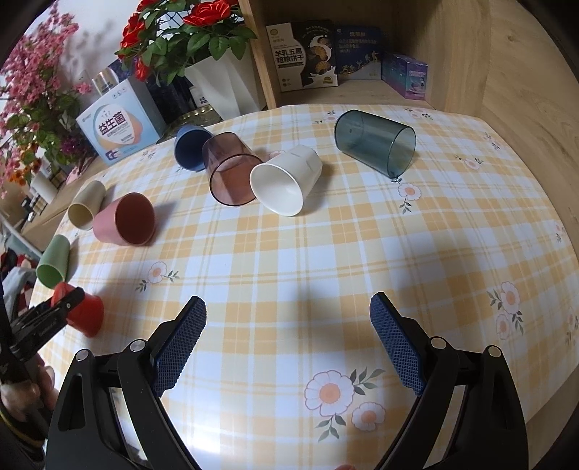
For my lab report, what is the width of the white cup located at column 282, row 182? approx. 8.1 cm
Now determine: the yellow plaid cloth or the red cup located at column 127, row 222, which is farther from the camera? the red cup
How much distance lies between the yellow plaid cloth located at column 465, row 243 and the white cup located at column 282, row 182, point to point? approx. 21.3 cm
